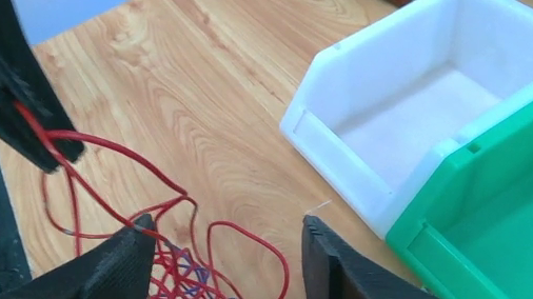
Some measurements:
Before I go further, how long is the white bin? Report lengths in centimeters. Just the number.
18.6
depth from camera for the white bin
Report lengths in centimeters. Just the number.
39.5
